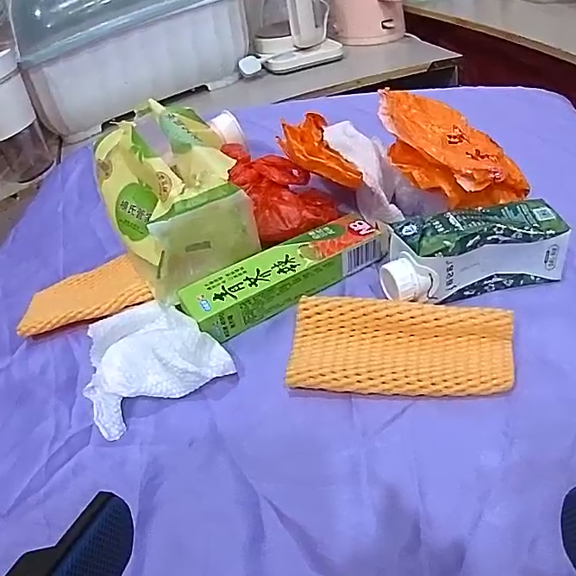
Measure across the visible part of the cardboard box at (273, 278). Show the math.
Actual size: about 14.9 cm
Edges: (194, 318), (382, 225)
Size in the image = sqrt((382 - 194)^2 + (318 - 225)^2) = 210 px
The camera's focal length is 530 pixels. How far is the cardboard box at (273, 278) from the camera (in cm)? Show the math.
Depth = focal length * actual size / size in the image = 530 * 14.9 / 210 = 37.6 cm
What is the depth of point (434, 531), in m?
0.249
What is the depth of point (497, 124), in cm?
54.5
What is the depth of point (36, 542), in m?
0.258
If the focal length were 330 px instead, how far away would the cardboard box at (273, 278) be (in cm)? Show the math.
Depth = focal length * actual size / size in the image = 330 * 14.9 / 210 = 23.4 cm
